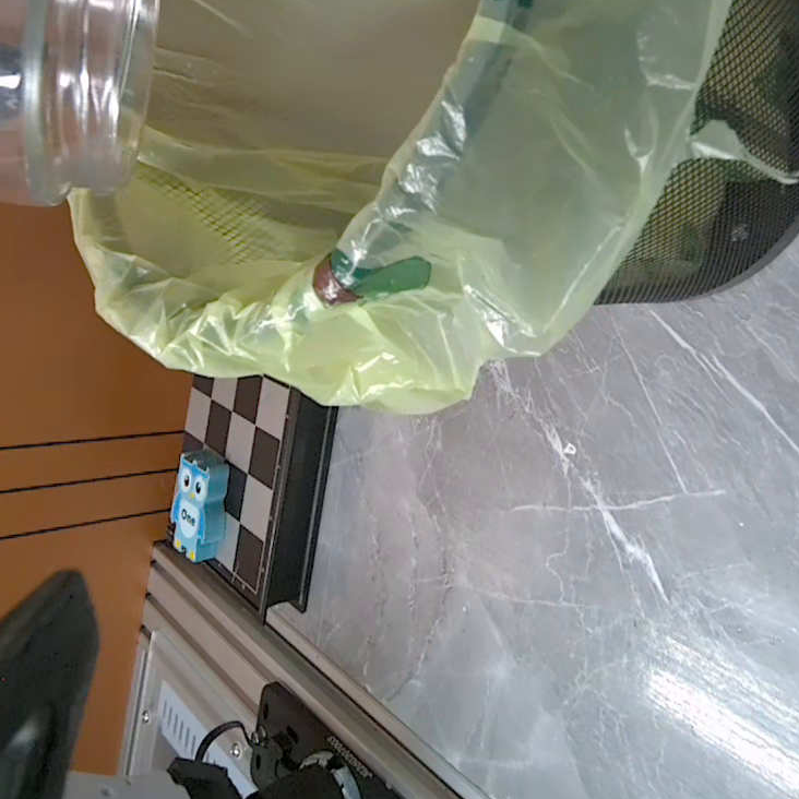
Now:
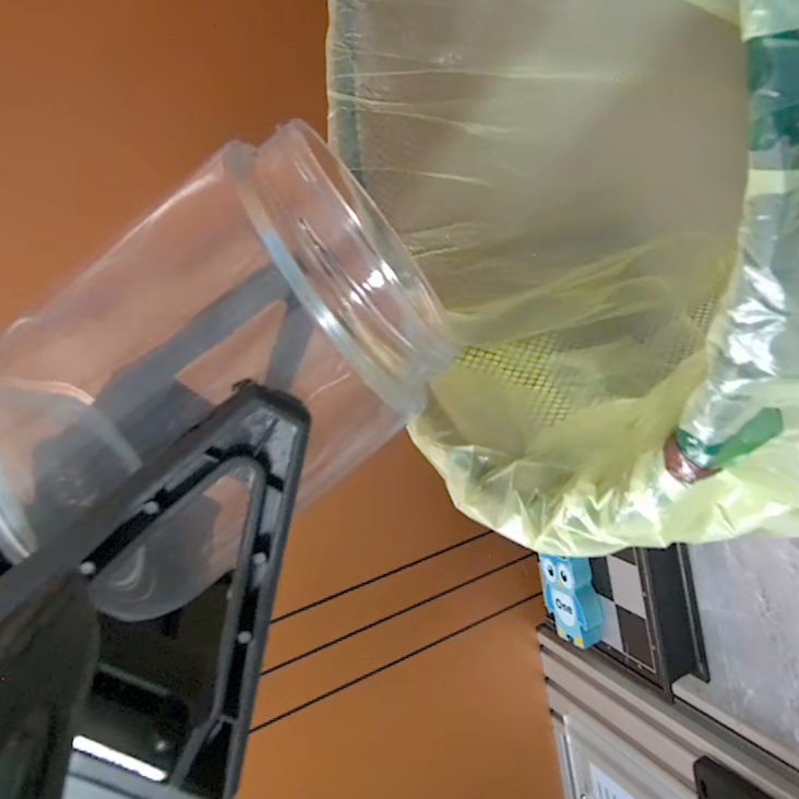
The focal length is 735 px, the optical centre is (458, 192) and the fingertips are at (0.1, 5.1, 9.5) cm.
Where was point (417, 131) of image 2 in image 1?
out of view
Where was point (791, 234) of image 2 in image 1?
[491, 86]
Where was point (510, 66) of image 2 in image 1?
out of view
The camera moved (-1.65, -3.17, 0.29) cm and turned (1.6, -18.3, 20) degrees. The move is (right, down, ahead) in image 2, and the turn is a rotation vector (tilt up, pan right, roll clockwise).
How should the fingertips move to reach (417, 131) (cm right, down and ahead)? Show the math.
Match in image 1: out of view, so can't triangulate
Estimated depth ≈ 33.5 cm
Right of the camera ≈ -1.9 cm
Down from the camera ≈ -2.6 cm
From the fingertips = (right, down, depth) - fingertips = (-1.9, -2.6, 33.5) - (0.1, 5.1, 9.5) = (-2.0, -7.7, 24.0) cm
Would the fingertips close on that exact spot? no
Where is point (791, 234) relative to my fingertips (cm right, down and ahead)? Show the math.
Match in image 1: (491, 86)
Lens distortion: small
Without the rotation = (491, 86) rotated by (-1.6, 18.3, -20) degrees = (694, 53)
Disparity in y = 53 - 234 = -181 px
Pixels from centre = 53 - 192 = -139 px
Depth = (focal length × move down - pixels from centre × move ahead) / disparity = (735 × (-3.17) - (-139) × 0.29) / (-181) = (-2329.95 - (-40.31)) / (-181) = -2289.64 / (-181) = 12.6 cm
Right of the camera = (x - centre x) × depth / focal length = (791 - 458) × 12.6 / 735 = 5.7 cm
Down from the camera = (y - centre y) × depth / focal length = (234 - 192) × 12.6 / 735 = 0.7 cm
From the fingertips = (right, down, depth) - fingertips = (5.7, 0.7, 12.6) - (0.1, 5.1, 9.5) = (5.6, -4.4, 3.1) cm
Would the fingertips close on that exact spot? no
